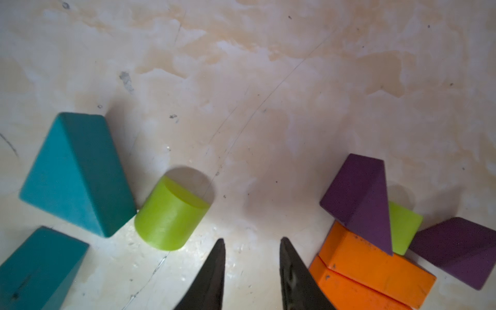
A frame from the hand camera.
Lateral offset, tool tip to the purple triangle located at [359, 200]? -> right 64 mm
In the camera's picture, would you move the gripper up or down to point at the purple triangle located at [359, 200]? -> up
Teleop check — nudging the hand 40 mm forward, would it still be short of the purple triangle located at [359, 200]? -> nope
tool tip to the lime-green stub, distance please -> 112 mm
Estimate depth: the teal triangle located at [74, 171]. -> 78 mm
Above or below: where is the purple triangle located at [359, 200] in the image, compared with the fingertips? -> above
